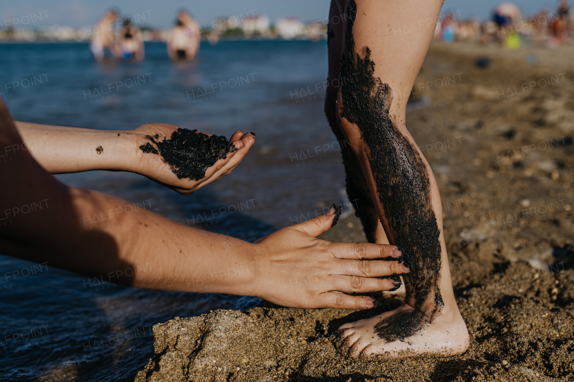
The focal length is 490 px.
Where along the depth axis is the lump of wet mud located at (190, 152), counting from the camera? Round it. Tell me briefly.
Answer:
It's 65 cm away.
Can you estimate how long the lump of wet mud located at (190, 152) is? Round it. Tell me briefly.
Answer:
I make the lump of wet mud located at (190, 152) about 12 cm.
